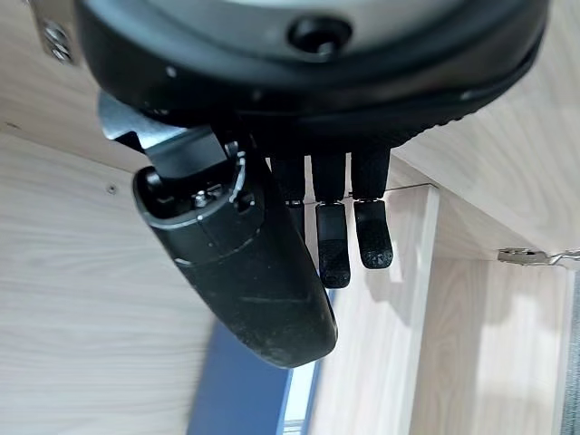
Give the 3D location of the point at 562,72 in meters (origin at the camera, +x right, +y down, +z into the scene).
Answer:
(0.110, -0.062, 0.107)

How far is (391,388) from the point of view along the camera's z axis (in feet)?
0.652

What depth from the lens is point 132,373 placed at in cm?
38.8

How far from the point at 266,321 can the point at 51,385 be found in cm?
42.0

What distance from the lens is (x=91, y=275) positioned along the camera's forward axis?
0.361 metres

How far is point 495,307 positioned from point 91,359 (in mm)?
604

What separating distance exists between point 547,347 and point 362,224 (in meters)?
0.448

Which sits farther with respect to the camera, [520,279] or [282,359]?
[520,279]

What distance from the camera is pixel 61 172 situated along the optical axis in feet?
1.121

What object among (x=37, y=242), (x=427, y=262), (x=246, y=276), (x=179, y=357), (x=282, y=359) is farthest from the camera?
(x=179, y=357)

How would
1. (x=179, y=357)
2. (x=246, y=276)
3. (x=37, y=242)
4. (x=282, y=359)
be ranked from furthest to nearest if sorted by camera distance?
(x=179, y=357), (x=37, y=242), (x=282, y=359), (x=246, y=276)

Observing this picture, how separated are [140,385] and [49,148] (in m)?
0.340

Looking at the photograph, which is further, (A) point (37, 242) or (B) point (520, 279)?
(B) point (520, 279)

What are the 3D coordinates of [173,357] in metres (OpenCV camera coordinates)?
(-0.178, 0.201, 0.421)

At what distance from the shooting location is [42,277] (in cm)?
33.2

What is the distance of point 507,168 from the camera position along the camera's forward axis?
0.180 metres

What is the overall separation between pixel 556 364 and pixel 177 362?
554 millimetres

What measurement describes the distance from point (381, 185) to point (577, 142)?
0.114m

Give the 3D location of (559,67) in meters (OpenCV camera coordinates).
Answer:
(0.107, -0.063, 0.105)

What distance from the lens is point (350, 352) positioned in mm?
232

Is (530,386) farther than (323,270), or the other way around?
(530,386)

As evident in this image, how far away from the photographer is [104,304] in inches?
14.55

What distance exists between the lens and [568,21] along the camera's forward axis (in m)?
0.086
